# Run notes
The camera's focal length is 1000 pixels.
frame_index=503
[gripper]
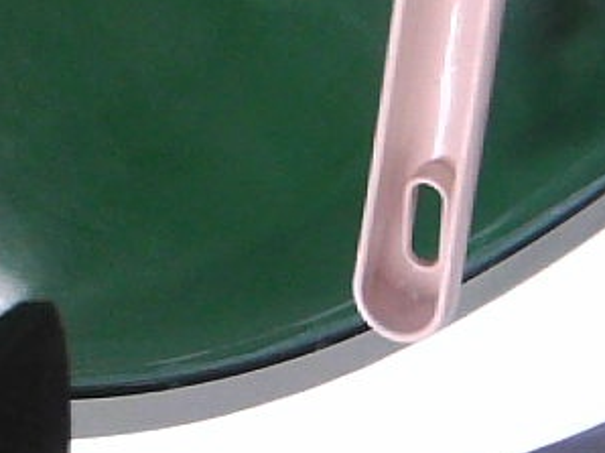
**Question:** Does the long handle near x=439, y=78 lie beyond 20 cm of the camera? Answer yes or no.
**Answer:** Yes

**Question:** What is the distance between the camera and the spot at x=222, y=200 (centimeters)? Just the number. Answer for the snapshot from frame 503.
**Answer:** 44.9

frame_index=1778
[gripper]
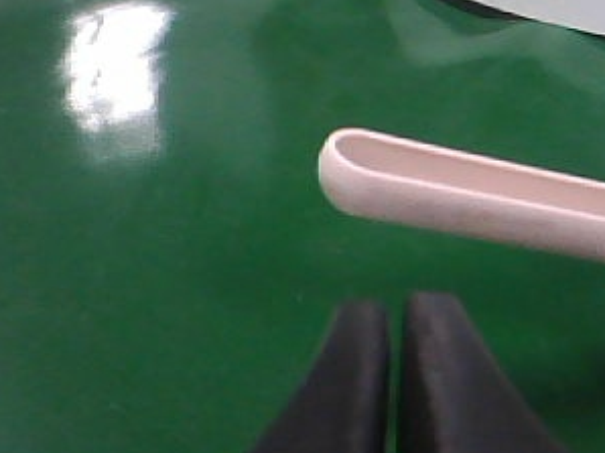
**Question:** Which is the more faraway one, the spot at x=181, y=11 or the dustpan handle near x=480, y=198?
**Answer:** spot at x=181, y=11

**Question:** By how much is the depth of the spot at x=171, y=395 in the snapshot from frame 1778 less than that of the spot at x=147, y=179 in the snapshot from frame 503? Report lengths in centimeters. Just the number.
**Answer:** 10.7

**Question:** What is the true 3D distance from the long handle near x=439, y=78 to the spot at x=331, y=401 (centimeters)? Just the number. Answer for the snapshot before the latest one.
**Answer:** 20.4

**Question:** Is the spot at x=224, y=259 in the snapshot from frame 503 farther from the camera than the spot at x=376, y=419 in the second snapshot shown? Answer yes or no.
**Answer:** Yes

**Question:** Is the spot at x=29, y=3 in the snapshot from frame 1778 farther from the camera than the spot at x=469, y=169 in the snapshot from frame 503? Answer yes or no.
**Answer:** Yes

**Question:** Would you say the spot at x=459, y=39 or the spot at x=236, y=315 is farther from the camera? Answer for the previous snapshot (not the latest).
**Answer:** spot at x=236, y=315

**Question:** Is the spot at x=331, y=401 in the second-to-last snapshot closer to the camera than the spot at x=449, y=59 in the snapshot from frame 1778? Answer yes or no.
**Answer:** Yes

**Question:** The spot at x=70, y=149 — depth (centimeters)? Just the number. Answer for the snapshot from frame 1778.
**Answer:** 51.0

